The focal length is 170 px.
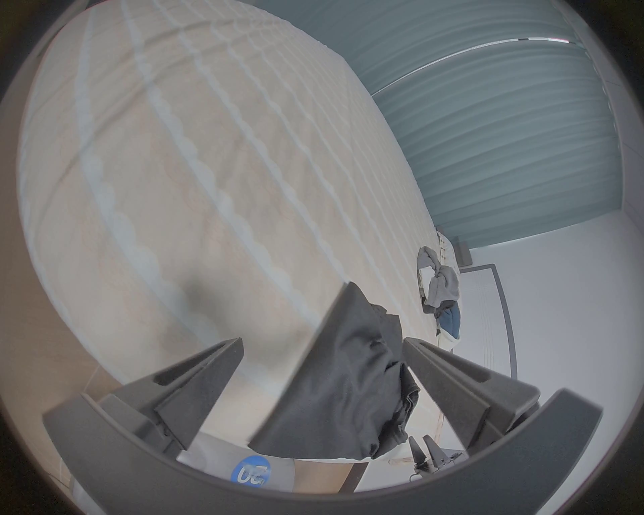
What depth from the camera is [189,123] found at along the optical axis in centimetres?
10.9

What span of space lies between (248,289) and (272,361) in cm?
6.6

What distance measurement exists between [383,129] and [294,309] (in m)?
0.937

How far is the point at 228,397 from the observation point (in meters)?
0.101

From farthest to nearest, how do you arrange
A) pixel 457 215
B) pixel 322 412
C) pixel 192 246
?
pixel 457 215 > pixel 322 412 > pixel 192 246

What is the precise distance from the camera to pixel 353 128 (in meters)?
0.383

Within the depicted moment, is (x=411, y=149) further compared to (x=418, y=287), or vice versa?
(x=411, y=149)

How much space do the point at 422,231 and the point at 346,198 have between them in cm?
64.4

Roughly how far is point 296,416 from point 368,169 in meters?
0.457

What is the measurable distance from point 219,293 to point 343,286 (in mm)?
150

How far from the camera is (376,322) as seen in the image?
22.0cm

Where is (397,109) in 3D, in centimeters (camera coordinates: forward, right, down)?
(101.2, 59.1, -113.8)

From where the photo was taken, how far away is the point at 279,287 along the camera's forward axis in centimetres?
15.4

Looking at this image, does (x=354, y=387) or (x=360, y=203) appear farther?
(x=360, y=203)

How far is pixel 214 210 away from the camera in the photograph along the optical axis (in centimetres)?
12.2

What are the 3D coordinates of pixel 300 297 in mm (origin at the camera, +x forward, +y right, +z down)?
(170, -20, 39)

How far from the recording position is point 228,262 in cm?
12.4

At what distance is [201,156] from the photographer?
0.385 feet

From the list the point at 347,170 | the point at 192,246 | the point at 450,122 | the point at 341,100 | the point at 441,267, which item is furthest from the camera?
the point at 450,122

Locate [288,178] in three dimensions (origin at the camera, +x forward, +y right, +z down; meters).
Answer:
(0.189, -0.037, -0.092)

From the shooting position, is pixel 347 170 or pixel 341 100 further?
pixel 341 100

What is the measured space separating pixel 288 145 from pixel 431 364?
25.5 cm

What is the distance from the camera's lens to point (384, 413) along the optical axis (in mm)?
207
